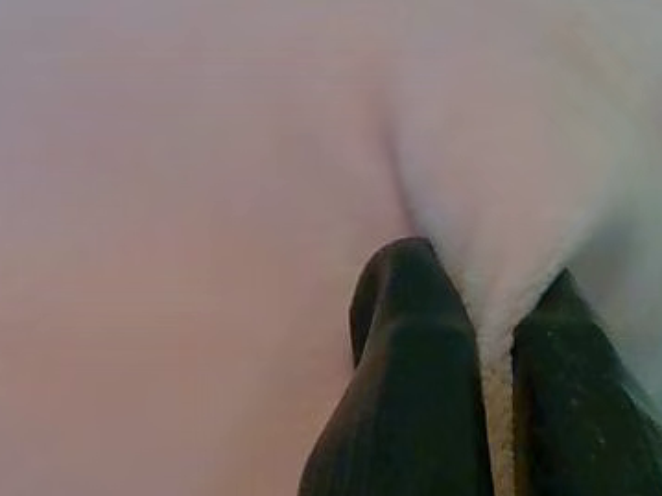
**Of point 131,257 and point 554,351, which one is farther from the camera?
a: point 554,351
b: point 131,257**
b

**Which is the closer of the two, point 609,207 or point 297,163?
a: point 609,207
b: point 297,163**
a

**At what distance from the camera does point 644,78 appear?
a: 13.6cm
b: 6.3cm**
a

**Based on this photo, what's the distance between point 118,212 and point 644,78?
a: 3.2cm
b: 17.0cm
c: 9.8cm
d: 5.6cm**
c

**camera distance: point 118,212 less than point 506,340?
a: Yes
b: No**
b

